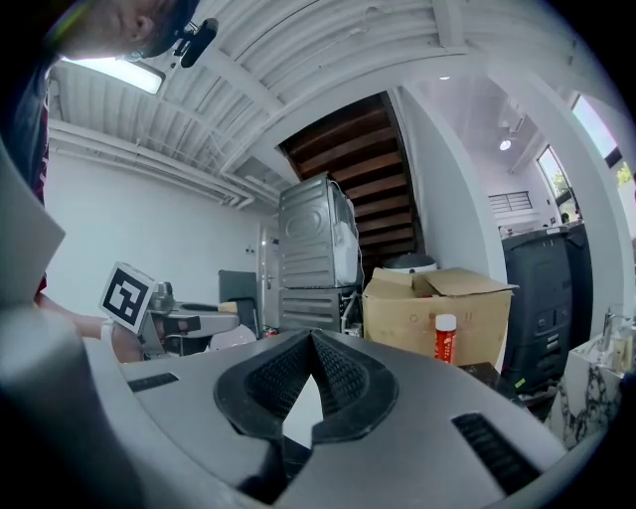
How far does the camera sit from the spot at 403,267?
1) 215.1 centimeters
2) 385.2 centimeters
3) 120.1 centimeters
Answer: 3)
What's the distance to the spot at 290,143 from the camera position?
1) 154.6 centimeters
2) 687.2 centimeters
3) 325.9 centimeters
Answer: 1)
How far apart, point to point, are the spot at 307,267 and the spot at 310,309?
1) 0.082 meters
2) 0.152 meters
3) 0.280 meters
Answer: 3)
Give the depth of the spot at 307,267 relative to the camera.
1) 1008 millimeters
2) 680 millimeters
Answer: 1)
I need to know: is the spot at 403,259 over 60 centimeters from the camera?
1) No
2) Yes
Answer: 2)
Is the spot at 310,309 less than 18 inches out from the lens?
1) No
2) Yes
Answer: 1)
